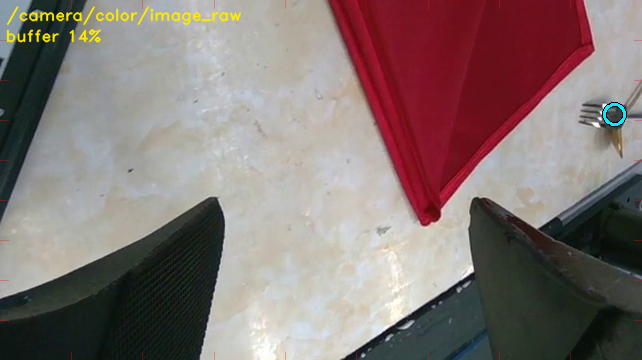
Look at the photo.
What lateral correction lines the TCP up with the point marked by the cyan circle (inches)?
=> right by 10.2 inches
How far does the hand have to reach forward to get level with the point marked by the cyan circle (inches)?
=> about 9.7 inches
